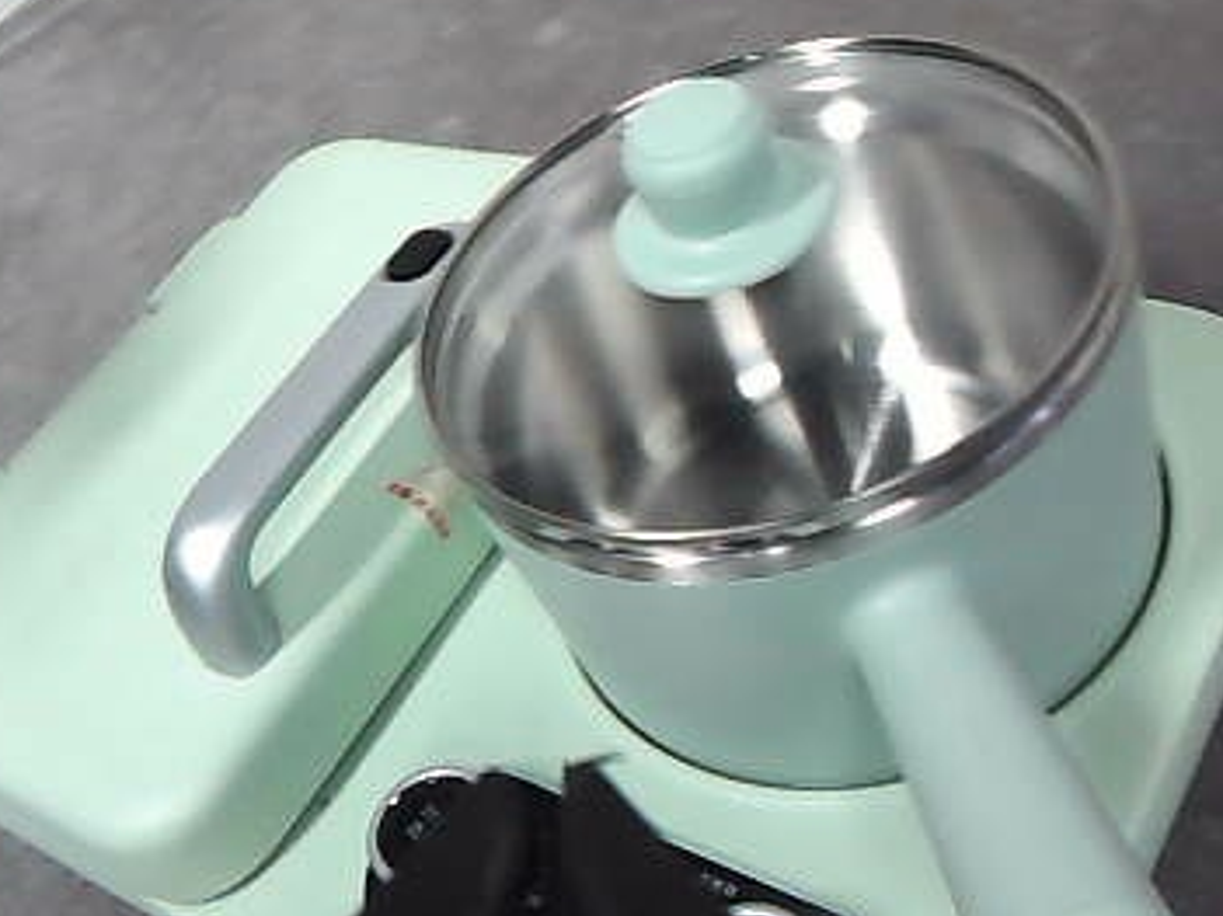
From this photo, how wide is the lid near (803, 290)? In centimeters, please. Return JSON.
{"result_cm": 10.1}
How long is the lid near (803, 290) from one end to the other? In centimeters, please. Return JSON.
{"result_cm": 15.2}
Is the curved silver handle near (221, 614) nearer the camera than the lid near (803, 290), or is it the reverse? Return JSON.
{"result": "lid"}
